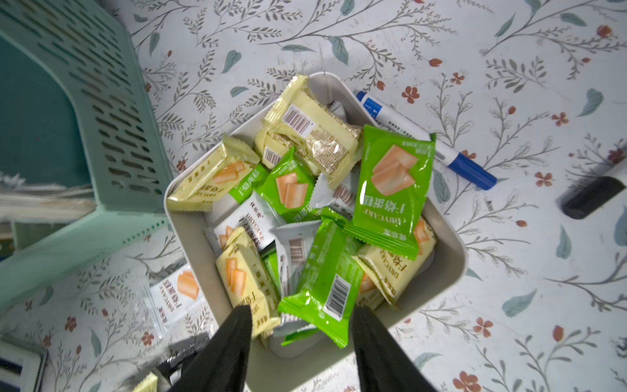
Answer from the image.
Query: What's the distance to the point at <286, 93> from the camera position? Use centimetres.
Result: 18.1 centimetres
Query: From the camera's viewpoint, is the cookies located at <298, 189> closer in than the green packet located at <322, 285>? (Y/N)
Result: N
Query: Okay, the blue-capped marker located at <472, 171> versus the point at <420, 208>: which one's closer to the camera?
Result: the point at <420, 208>
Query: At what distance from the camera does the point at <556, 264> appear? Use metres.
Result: 0.187 metres
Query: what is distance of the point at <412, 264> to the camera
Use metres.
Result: 0.174 metres
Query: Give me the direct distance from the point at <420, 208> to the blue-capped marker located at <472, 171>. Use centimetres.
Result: 8.7 centimetres
